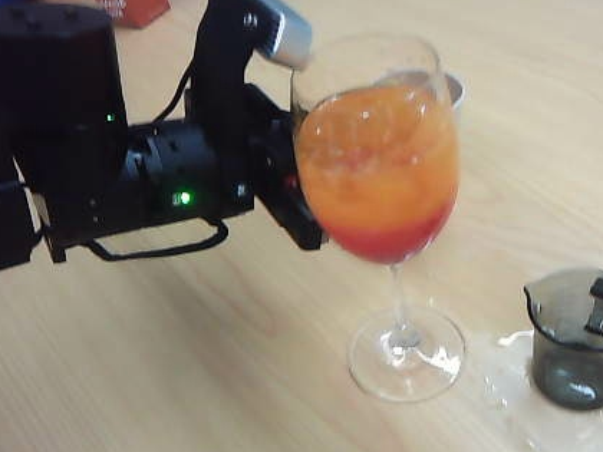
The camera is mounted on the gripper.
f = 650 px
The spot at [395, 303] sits 0.44 m from the camera.
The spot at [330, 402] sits 0.39 m from the camera.
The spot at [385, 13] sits 0.77 m from the camera.
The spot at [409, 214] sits 0.28 m from the camera.
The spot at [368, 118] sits 0.28 m from the camera.
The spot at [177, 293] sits 0.49 m from the camera.
